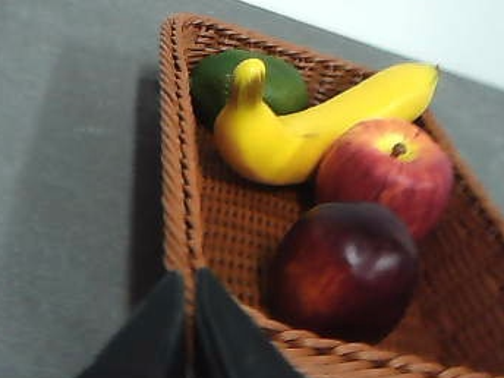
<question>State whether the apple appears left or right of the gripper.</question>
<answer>right</answer>
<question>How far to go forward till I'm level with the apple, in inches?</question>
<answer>approx. 8.1 inches</answer>
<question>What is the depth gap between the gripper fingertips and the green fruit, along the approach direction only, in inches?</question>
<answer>approx. 11.5 inches</answer>
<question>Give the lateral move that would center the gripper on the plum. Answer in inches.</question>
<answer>2.5 inches right</answer>
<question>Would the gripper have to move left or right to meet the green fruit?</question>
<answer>right</answer>
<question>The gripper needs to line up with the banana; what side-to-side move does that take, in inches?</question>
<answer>2.6 inches right</answer>
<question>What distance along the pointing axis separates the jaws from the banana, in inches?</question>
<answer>approx. 10.1 inches</answer>
